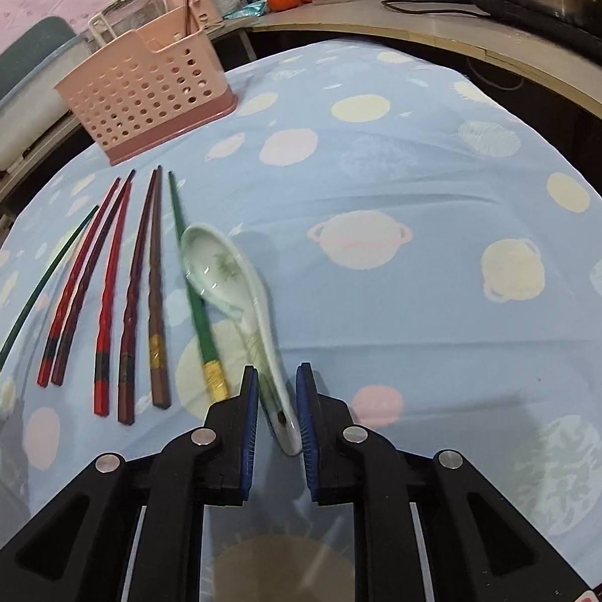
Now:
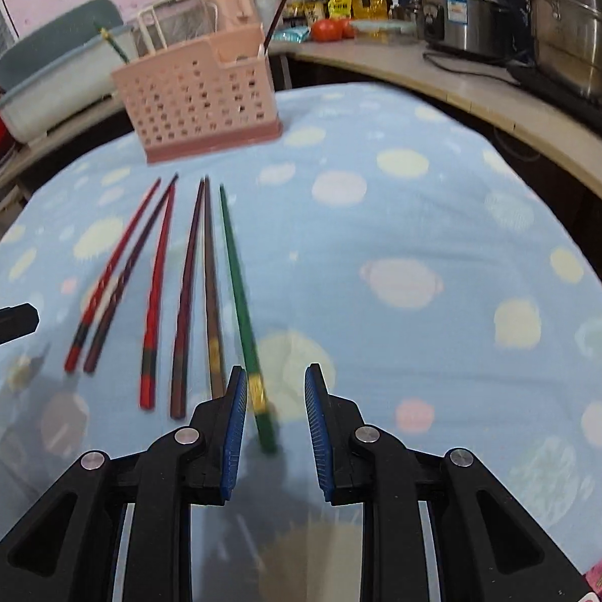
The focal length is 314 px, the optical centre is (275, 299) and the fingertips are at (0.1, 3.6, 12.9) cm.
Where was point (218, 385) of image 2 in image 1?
[157, 383]
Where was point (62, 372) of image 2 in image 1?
[38, 388]
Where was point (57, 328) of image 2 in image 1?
[35, 344]
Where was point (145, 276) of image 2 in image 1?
[100, 278]
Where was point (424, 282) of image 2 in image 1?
[388, 234]
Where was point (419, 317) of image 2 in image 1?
[385, 277]
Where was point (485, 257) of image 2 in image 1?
[464, 193]
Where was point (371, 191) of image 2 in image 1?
[324, 142]
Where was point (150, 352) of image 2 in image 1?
[101, 356]
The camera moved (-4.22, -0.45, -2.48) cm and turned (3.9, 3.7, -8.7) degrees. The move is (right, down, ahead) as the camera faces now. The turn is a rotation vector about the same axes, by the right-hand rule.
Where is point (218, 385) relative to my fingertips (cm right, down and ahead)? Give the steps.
Same point in image 1: (157, 383)
Lens distortion: small
With the camera's turn undone = (157, 383) rotated by (-3.9, -3.7, 8.7) degrees = (117, 388)
Disparity in x = 117 - 218 = -101 px
Pixels from centre = 117 - 275 = -158 px
Depth = (focal length × move right - pixels from centre × move ahead) / disparity = (314 × (-4.22) - (-158) × (-2.48)) / (-101) = (-1325.08 - 391.84) / (-101) = -1716.92 / (-101) = 17.0 cm
Right of the camera ≈ -3.2 cm
Down from the camera ≈ 4.9 cm
Offset = (right, down, depth) - fingertips = (-3.2, 4.9, 17.0) - (0.1, 3.6, 12.9) = (-3.3, 1.3, 4.1) cm
Between the fingers? no
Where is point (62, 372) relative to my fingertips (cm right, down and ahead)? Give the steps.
Same point in image 1: (38, 388)
Lens distortion: too large to triangulate
Estimated depth ≈ 19.1 cm
Right of the camera ≈ -16.0 cm
Down from the camera ≈ 5.5 cm
Offset = (right, down, depth) - fingertips = (-16.0, 5.5, 19.1) - (0.1, 3.6, 12.9) = (-16.1, 1.9, 6.2) cm
Between the fingers? no
